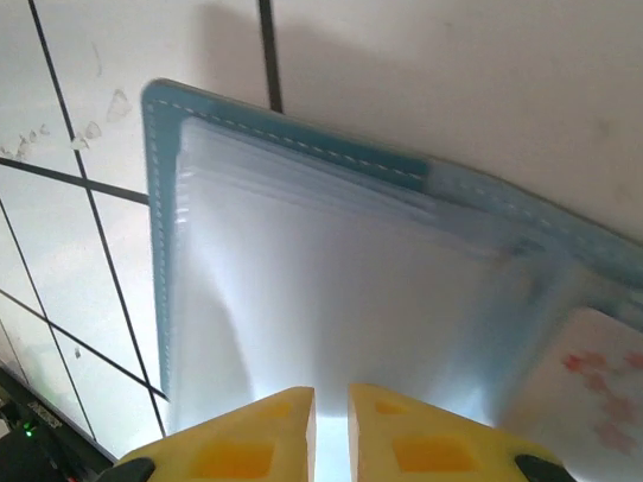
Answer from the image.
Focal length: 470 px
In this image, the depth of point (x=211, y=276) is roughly 5 in.
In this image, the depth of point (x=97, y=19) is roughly 5 in.
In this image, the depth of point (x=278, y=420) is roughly 3 in.
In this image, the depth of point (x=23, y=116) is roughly 7 in.
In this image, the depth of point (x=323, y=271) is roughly 4 in.
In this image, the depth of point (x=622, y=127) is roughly 3 in.
